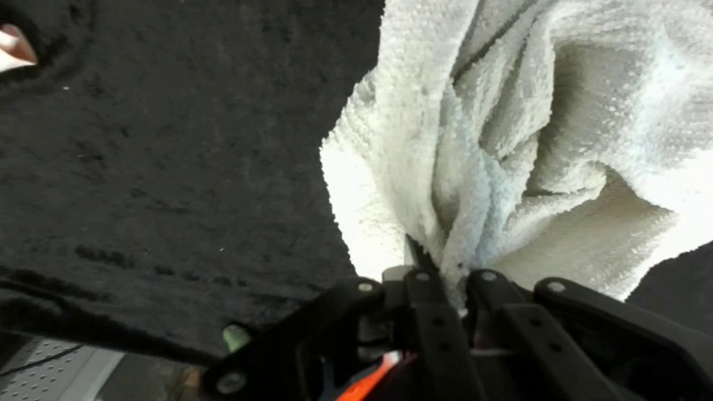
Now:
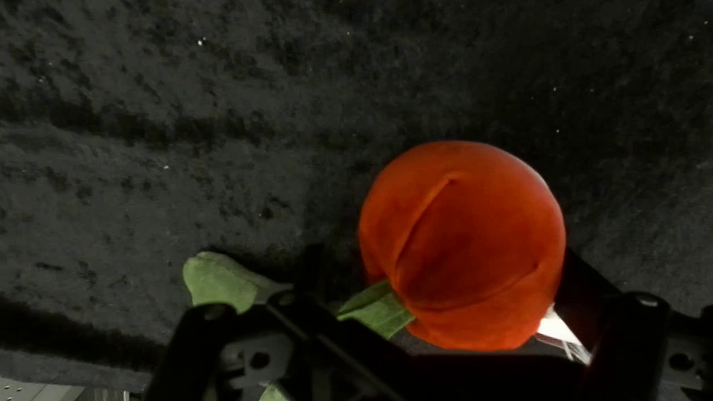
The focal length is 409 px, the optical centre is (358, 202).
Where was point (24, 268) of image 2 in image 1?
[129, 317]
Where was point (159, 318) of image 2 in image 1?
[198, 344]
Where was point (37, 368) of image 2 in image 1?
[139, 357]
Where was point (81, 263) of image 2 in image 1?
[157, 318]
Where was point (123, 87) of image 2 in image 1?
[171, 258]
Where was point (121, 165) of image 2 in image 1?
[173, 286]
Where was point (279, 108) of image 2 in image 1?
[249, 275]
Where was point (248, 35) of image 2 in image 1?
[231, 247]
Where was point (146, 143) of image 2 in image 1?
[185, 280]
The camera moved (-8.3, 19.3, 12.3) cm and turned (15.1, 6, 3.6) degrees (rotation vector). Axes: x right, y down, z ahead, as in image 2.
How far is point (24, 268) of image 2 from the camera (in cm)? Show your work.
In image 1: (129, 317)
Lens distortion: small
Corrected for the turn = (129, 317) rotated by (-15.1, -6, -3.6) degrees = (46, 480)
Disparity in y = 480 - 268 = 212 px
Pixels from centre = 480 - 202 = 278 px
Depth = (focal length * move down - pixels from centre * move ahead) / disparity = (409 * 19.3 - 278 * 12.3) / 212 = (7893.7 - 3419.4) / 212 = 4474.3 / 212 = 21.1 cm
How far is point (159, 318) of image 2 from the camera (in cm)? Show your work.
In image 1: (198, 344)
Lens distortion: small
Corrected for the turn = (198, 344) rotated by (-15.1, -6, -3.6) degrees = (132, 507)
Disparity in y = 507 - 318 = 189 px
Pixels from centre = 507 - 202 = 305 px
Depth = (focal length * move down - pixels from centre * move ahead) / disparity = (409 * 19.3 - 305 * 12.3) / 189 = (7893.7 - 3751.5) / 189 = 4142.2 / 189 = 21.9 cm
